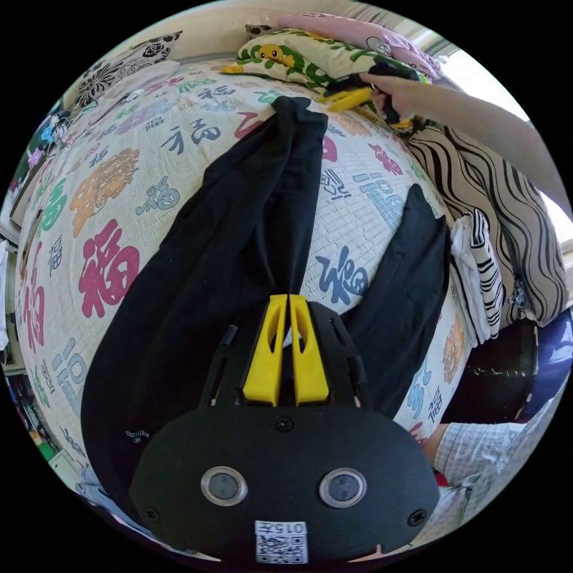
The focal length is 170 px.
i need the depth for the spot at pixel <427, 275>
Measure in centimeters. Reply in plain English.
Looking through the camera, the spot at pixel <427, 275> is about 30.0 cm away.

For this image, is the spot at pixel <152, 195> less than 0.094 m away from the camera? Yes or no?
No

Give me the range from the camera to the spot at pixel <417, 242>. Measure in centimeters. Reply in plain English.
The z-distance from the camera to the spot at pixel <417, 242> is 31.5 cm.

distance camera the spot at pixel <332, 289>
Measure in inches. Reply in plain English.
The camera sees the spot at pixel <332, 289> at a depth of 9.2 in.

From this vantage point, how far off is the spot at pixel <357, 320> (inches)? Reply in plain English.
In this image, the depth of the spot at pixel <357, 320> is roughly 8.8 in.

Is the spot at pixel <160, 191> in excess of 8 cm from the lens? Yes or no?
Yes

